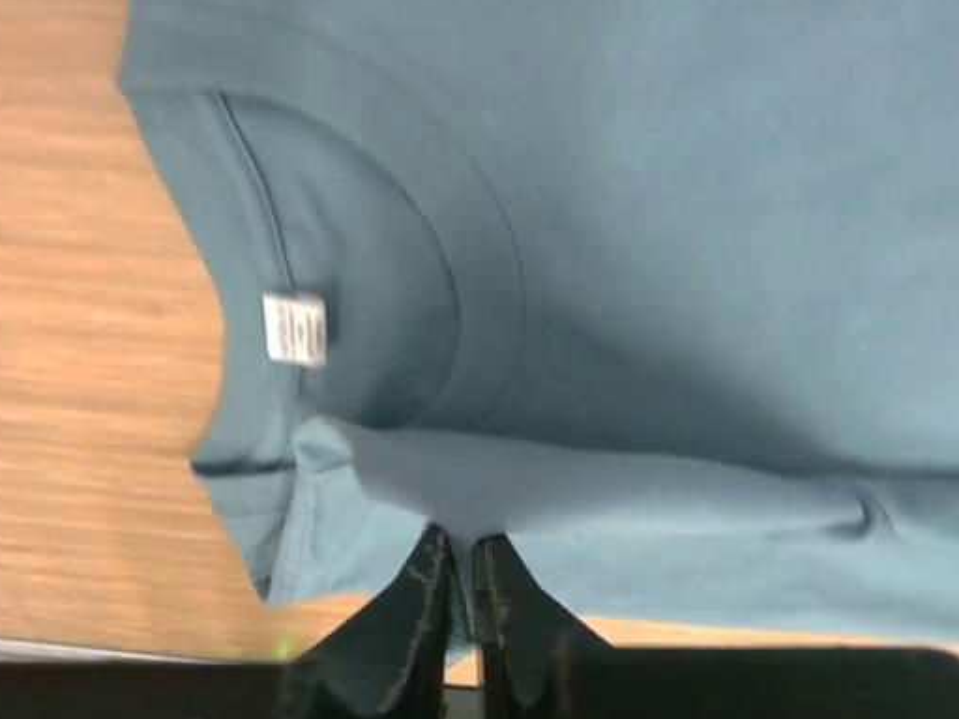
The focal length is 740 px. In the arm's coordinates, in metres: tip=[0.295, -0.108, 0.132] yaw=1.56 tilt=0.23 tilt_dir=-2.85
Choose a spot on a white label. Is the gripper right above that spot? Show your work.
White label: pixel (296, 319)
Going straight down, the gripper lands at: (493, 280)
Offset right in the image ≈ -0.066 m
Offset up in the image ≈ -0.015 m
Image right, in the arm's axes = (cos(yaw), sin(yaw)) = (cos(1.56), sin(1.56)) = (0.011, 1.000)
Image up, in the arm's axes = (-sin(yaw), cos(yaw)) = (-1.000, 0.011)
Move = offset right * image right + offset up * image up = -0.066 * (0.011, 1.000) + (-0.015) * (-1.000, 0.011) = (0.014, -0.066) m
Target = tip + move = (0.295, -0.108) + (0.014, -0.066) = (0.309, -0.174) m
Distance to move = sqrt(0.014^2 + (-0.066)^2) = 0.067 m
Lined up (within 0.02 m)? 0.067 >= 0.02, so no
